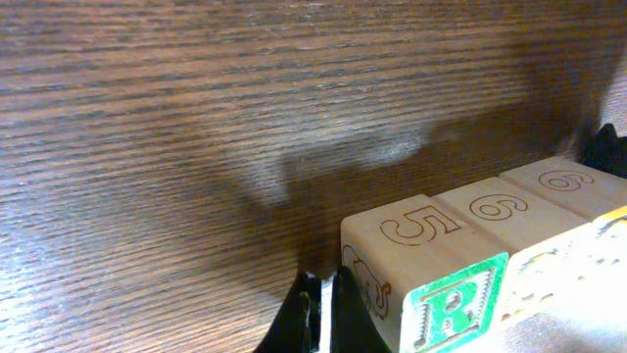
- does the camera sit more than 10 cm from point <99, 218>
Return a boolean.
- False
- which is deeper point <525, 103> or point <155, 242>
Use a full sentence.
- Out of point <525, 103> and point <155, 242>, the one further from the camera is point <525, 103>.
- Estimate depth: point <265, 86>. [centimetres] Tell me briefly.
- The distance between the lens and point <265, 86> is 6.9 cm.
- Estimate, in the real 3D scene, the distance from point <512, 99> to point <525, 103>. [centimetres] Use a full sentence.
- The direct distance between point <512, 99> and point <525, 103> works out to 0.6 cm.
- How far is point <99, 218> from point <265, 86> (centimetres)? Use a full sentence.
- Measured in 3D, the distance from point <99, 218> to point <265, 86> is 4.5 cm.
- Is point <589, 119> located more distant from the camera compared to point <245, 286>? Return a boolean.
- True
